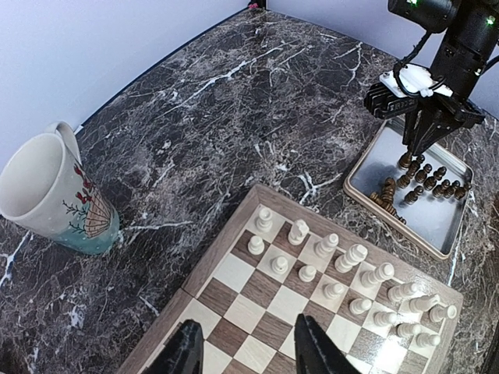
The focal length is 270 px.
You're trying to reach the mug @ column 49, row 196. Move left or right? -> left
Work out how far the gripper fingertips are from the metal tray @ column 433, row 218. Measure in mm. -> 319
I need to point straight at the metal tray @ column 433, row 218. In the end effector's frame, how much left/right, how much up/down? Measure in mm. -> right: 249 / down: 68
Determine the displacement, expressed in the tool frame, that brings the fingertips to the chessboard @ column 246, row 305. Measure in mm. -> right: 1 / down: 112 / forward: 109
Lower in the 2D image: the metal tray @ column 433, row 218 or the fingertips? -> the fingertips
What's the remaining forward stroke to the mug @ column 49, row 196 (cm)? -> 9.7
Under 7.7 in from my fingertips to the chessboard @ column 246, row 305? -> yes
